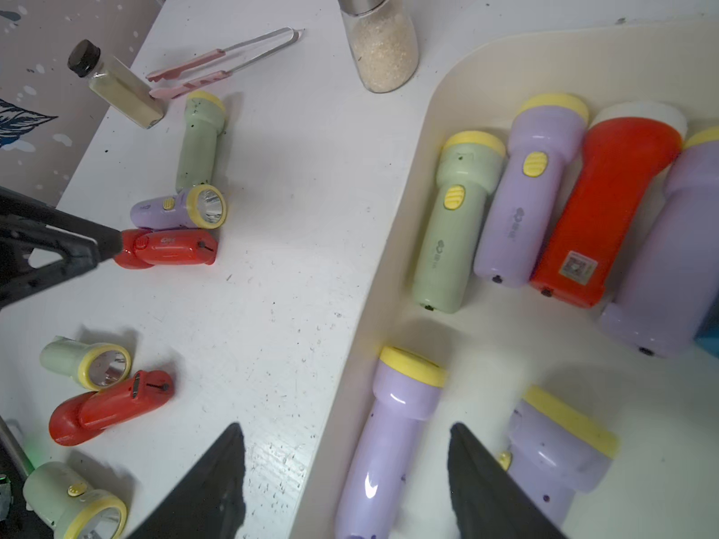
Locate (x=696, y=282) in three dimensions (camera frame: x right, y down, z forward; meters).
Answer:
(0.174, 0.006, 0.164)

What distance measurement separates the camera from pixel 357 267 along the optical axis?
273 millimetres

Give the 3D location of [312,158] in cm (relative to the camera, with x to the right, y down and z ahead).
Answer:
(-5.2, -11.2, 32.5)

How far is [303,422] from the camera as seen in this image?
0.253 metres

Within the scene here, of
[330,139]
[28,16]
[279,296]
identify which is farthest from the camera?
[28,16]

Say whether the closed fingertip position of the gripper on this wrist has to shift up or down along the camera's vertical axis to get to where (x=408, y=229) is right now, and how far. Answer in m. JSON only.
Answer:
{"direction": "up", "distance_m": 0.075}

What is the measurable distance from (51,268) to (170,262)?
0.562 feet

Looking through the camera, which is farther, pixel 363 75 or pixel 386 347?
pixel 363 75

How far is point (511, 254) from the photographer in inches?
7.68

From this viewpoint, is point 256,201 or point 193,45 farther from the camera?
point 193,45

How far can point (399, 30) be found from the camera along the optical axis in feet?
0.878

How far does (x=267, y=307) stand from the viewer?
295 millimetres

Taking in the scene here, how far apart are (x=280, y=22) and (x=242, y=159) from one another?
201 millimetres

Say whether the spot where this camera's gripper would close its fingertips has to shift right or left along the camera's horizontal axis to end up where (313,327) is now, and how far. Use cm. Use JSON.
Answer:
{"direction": "left", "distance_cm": 3.8}

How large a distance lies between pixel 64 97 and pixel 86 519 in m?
0.623

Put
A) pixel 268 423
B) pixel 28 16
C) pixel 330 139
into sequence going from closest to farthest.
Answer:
1. pixel 268 423
2. pixel 330 139
3. pixel 28 16

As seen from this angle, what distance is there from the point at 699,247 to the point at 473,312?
12.0 centimetres

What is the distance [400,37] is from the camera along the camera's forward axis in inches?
10.67

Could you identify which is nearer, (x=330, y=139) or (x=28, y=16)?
(x=330, y=139)

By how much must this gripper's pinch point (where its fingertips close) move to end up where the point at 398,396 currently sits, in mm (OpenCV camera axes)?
(27, 24, 94)

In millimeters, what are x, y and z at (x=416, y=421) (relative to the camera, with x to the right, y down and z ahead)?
(36, 90, 194)

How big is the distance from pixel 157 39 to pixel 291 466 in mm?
678

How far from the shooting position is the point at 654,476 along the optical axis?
174 mm

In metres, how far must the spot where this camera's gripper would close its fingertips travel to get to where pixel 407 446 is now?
0.116

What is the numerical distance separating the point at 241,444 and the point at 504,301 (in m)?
0.194

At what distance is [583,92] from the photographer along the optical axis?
0.669 feet

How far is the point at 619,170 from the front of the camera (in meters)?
0.188
